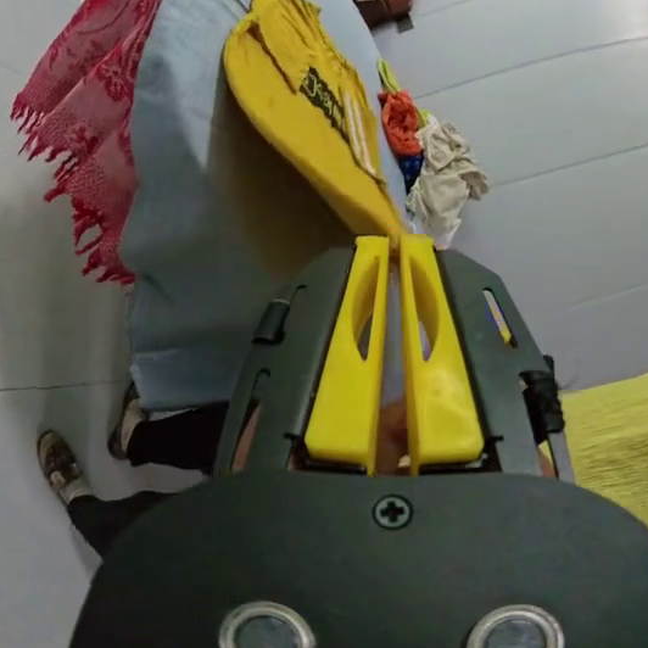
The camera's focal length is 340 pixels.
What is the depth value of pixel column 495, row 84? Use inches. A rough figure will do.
About 52 in

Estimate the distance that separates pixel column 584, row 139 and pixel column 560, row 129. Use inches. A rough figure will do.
About 5 in

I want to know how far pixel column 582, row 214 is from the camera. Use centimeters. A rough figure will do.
About 122 cm

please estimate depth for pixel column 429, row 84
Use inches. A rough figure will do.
About 59 in

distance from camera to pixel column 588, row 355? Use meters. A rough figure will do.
About 1.29 m

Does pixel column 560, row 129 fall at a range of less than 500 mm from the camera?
No

